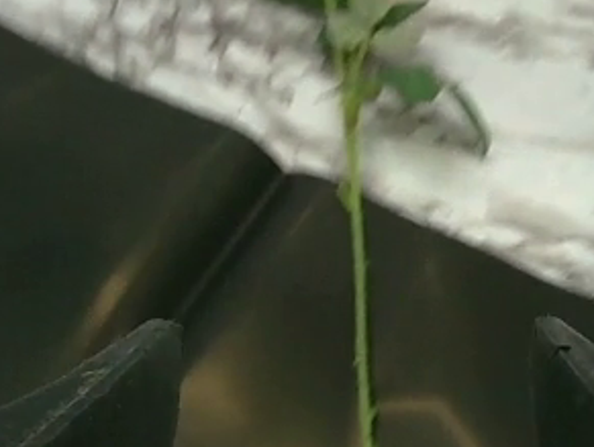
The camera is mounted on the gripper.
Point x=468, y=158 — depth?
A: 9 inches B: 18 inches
B
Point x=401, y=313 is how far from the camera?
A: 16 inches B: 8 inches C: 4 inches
A
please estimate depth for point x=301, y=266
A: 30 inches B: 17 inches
B
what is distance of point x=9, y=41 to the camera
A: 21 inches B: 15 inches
A
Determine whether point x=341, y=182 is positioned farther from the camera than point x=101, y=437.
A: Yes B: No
A
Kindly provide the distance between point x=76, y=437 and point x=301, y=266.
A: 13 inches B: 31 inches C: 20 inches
A
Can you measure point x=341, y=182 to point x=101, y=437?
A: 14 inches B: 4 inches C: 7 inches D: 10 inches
A
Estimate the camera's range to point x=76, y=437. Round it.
4 inches
